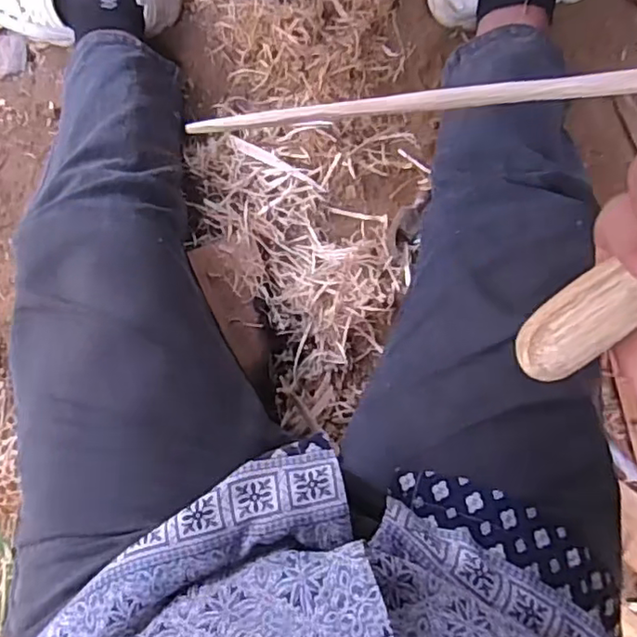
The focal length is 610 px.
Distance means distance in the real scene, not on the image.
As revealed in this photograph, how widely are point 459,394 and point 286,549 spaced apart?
0.180 meters

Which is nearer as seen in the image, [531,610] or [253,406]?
[531,610]

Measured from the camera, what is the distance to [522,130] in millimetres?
626

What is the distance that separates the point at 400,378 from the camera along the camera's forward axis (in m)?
0.533

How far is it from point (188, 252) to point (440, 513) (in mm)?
411

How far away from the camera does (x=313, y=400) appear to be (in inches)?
25.54

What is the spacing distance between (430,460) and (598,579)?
12.9 centimetres

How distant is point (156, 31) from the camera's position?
0.809 meters

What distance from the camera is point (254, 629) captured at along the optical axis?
12.76 inches

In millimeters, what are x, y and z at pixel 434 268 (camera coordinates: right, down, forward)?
(105, -47, 567)

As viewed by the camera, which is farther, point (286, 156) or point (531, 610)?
point (286, 156)

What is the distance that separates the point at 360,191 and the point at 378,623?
0.541 metres

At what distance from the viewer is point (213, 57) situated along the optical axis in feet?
2.674

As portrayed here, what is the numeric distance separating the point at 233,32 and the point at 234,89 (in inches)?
3.23

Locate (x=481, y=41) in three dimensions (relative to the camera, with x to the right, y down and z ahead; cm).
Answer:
(19.5, -33.3, 72.0)

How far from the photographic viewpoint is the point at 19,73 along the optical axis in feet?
2.982

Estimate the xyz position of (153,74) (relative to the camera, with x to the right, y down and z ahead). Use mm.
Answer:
(-201, -298, 700)

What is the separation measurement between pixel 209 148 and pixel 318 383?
343 millimetres

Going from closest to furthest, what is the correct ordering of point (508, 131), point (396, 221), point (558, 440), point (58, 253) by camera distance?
1. point (558, 440)
2. point (58, 253)
3. point (508, 131)
4. point (396, 221)

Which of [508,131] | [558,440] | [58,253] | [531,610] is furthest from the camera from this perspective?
[508,131]

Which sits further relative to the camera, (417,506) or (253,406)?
(253,406)

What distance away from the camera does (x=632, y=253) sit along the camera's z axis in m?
0.237

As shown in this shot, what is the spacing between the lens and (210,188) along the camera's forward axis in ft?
2.468
